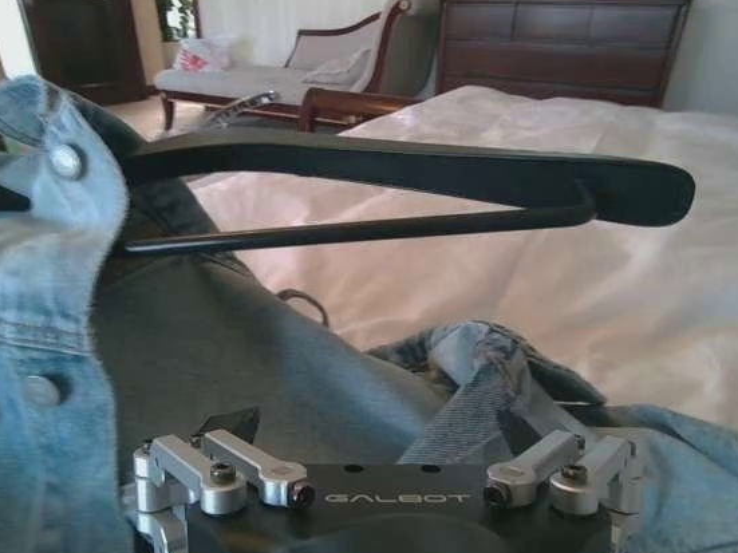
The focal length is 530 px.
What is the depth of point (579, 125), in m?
1.058
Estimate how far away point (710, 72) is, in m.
2.713
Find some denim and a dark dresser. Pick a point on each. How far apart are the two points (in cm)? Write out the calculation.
Denim: at (150, 347), depth ≈ 28.8 cm
Dark dresser: at (603, 46), depth ≈ 249.1 cm
Gap across the image ≈ 180.3 cm
Depth gap = 249.1 - 28.8 = 220.3 cm
Total distance = √(gap across the image² + depth gap²) = √(180.3² + 220.3²) = 284.7 cm
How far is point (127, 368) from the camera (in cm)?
27.8
